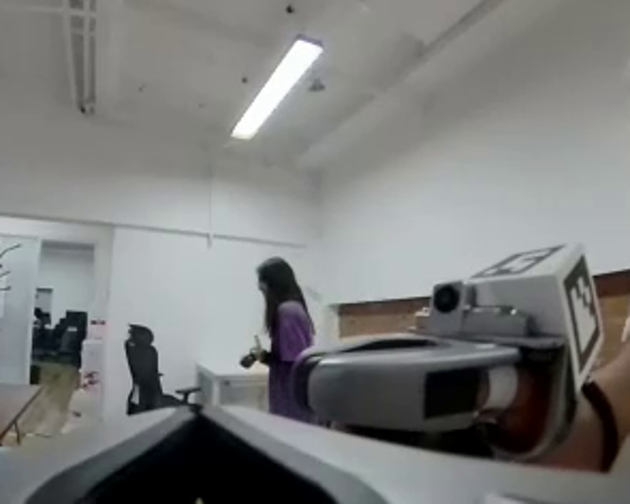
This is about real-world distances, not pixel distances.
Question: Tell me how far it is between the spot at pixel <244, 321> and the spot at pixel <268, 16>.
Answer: I'd say 2.97 m.

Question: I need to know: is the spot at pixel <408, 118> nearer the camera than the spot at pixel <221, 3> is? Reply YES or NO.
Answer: NO

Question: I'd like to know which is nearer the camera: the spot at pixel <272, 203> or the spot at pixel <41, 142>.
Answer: The closer one is the spot at pixel <41, 142>.

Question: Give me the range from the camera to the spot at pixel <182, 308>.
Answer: That's 3.14 m.

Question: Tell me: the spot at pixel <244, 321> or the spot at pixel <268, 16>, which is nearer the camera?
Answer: That would be the spot at pixel <268, 16>.

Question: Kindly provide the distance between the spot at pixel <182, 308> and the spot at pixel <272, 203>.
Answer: Around 1.65 m.

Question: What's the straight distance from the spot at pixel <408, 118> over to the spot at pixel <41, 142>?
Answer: It's about 3.73 m.

